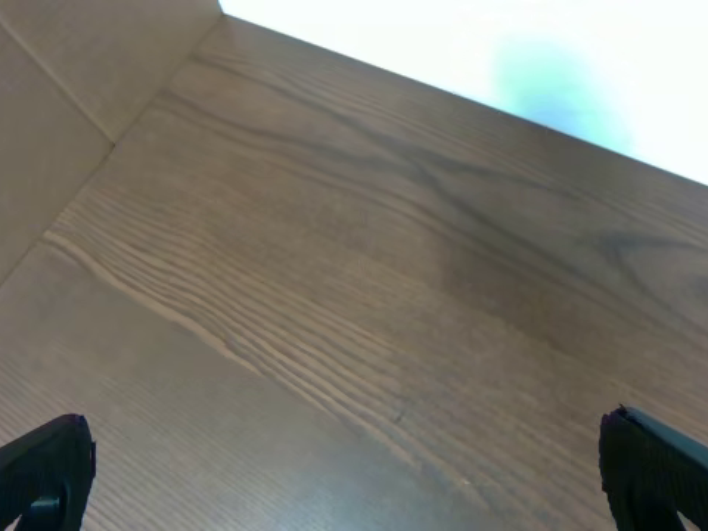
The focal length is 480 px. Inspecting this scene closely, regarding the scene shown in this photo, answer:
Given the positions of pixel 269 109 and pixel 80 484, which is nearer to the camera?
pixel 80 484

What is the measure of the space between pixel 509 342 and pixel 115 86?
48.8 centimetres

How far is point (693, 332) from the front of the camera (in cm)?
40.0

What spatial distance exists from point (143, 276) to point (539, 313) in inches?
15.09

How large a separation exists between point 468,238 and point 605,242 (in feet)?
0.412

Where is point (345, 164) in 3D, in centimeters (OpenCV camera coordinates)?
(-0.8, -10.6, 50.6)

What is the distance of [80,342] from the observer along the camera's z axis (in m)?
0.466

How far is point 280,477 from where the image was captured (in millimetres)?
399

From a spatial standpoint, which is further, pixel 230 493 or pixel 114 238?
pixel 114 238

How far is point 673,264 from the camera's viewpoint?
1.390ft

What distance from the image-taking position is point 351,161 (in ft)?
1.661

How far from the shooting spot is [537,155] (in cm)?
48.2

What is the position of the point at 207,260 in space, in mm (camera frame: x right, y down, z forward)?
(-147, -5, 483)

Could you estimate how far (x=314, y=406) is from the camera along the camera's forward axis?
41.7cm

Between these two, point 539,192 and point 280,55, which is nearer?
point 539,192

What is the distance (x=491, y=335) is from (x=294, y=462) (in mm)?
202

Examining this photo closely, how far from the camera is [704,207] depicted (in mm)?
439

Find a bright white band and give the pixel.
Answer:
(654, 74)
